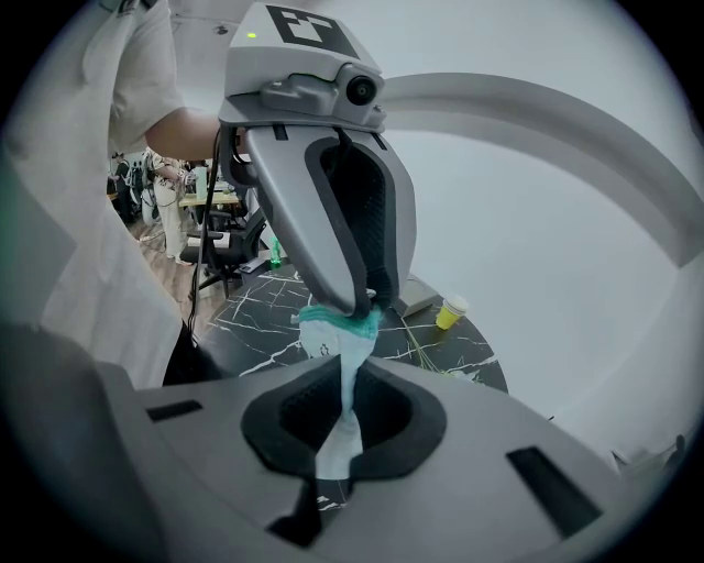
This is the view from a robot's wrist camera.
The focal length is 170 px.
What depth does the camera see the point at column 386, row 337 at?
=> 15.9 in
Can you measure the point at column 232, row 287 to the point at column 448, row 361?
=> 68.2 in
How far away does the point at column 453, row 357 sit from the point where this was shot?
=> 14.8 in
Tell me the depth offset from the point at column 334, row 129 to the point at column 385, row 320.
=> 14.1 in
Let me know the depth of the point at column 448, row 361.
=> 14.4 in
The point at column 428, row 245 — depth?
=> 24.7 in
